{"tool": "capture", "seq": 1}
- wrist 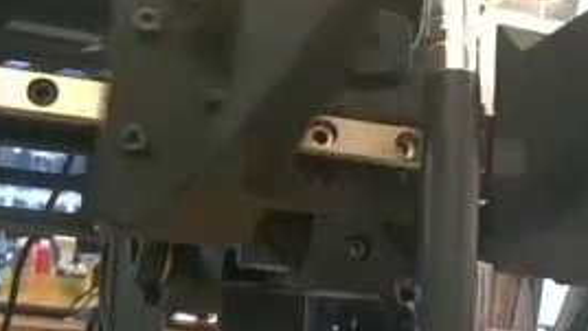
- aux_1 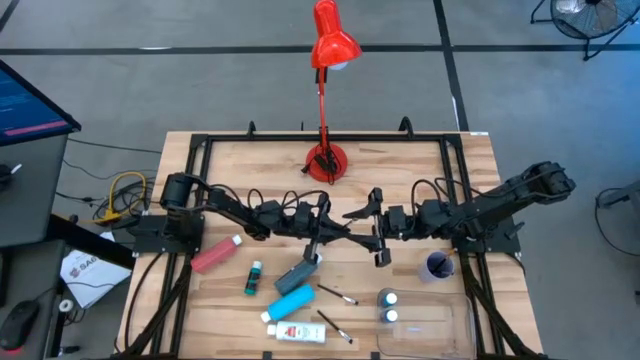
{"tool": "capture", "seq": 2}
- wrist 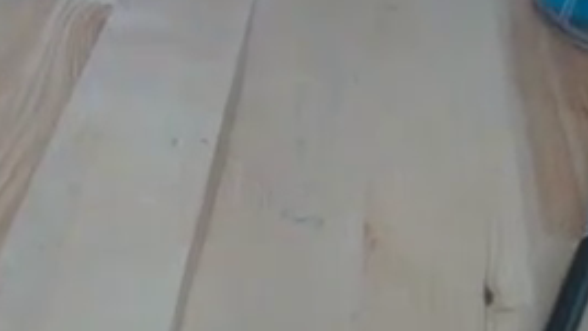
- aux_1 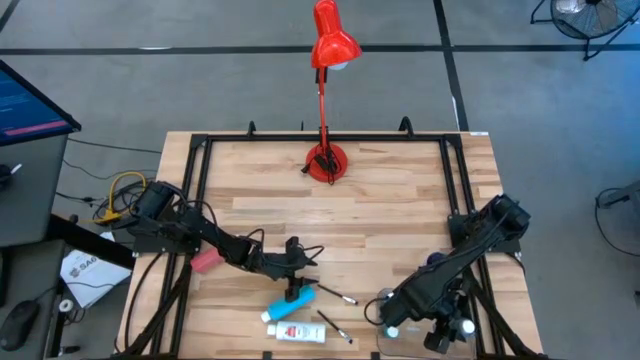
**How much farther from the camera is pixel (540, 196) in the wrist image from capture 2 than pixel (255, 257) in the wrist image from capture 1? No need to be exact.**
3 cm

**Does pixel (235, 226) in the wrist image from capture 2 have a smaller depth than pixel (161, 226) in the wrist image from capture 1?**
nope

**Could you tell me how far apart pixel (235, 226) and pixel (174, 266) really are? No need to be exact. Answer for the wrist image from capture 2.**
about 2 cm

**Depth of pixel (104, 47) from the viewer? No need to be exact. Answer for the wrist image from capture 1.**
about 17 cm

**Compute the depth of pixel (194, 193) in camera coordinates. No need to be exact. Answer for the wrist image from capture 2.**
about 19 cm

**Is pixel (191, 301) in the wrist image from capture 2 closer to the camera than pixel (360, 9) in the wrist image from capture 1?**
nope

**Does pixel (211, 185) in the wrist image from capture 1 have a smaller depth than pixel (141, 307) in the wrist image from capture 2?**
yep

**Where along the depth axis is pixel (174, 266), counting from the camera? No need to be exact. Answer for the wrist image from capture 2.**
about 18 cm

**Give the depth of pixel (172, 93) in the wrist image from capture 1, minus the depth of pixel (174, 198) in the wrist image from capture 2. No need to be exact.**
-5 cm

